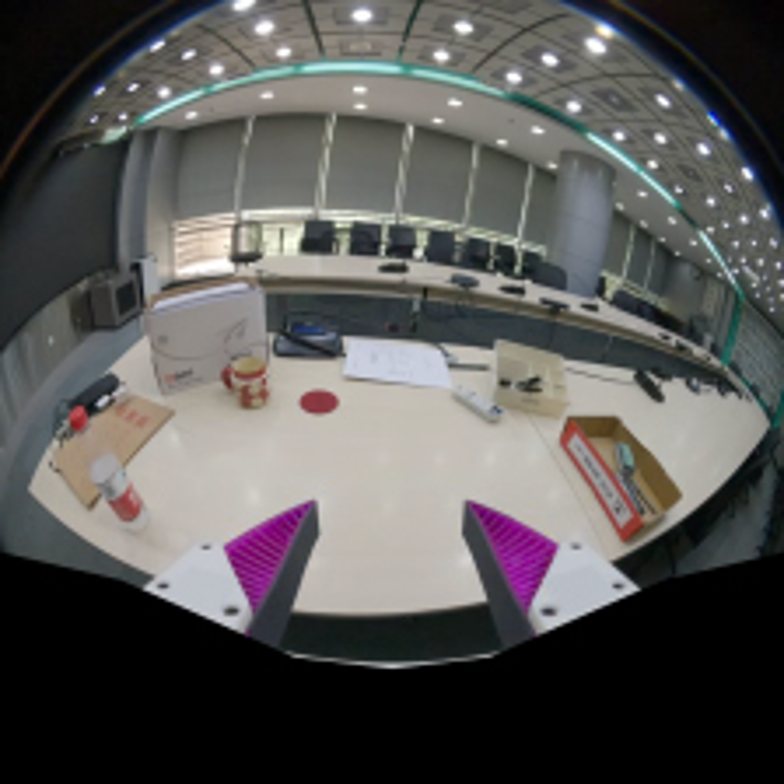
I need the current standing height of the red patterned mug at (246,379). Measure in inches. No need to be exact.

I'd say 4 inches.

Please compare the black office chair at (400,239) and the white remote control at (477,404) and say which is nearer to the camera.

I'd say the white remote control.

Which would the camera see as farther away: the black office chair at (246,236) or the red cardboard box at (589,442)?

The black office chair, it's more distant.

